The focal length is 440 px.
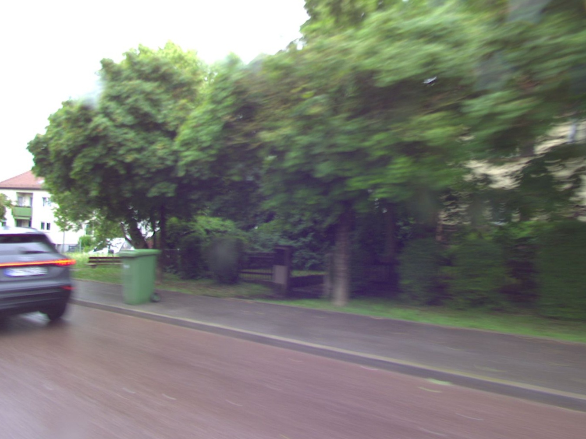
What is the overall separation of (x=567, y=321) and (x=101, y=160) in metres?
9.27

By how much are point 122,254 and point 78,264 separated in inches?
89.1

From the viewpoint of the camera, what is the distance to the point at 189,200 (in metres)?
10.9

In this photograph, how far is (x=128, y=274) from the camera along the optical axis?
330 inches

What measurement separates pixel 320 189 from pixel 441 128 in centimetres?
285

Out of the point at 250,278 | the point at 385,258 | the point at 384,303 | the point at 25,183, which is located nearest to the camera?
the point at 384,303

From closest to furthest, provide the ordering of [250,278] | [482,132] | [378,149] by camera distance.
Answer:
[482,132], [378,149], [250,278]

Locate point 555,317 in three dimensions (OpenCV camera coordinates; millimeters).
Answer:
(4586, 1682, 7933)

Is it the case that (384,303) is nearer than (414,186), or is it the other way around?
(414,186)

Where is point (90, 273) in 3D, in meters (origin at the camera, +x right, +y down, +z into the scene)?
(-3.00, 0.77, 6.27)

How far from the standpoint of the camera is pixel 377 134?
23.4 ft

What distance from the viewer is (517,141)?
18.2ft

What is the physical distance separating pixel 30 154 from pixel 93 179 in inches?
80.5

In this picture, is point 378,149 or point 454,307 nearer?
point 378,149

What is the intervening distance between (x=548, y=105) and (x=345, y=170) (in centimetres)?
313

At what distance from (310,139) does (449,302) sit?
16.0 feet

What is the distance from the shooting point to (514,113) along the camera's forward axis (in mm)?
5061

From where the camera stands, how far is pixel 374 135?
6.94m

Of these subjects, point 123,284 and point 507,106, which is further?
point 123,284

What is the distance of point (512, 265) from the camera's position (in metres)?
8.81

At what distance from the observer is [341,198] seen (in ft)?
27.2

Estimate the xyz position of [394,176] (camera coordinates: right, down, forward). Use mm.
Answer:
(1592, -665, 7056)

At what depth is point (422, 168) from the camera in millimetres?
6657
